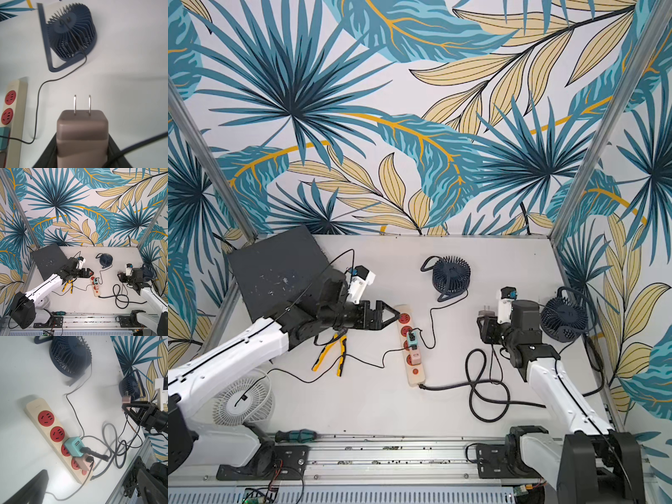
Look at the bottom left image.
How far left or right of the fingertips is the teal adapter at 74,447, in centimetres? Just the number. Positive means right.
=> -4.0
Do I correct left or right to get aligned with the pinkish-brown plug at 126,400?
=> right
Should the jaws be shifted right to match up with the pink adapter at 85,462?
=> no
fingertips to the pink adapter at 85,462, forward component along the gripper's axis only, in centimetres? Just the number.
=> 9.1
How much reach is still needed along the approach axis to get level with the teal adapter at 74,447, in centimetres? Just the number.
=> 9.8
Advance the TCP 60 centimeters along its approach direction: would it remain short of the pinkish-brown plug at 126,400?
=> no
